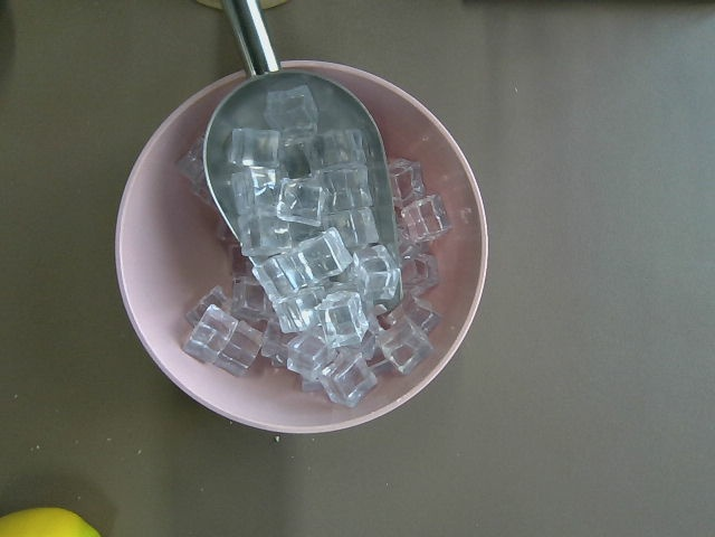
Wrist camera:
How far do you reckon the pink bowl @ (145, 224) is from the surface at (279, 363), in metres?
roughly 0.117 metres
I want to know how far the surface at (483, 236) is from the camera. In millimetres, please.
The depth is 275 millimetres.
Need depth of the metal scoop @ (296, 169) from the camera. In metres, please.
Close to 0.290 metres.
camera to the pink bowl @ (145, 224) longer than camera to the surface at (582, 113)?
no
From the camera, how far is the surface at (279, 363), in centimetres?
33.0 centimetres or so.
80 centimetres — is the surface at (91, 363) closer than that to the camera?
yes
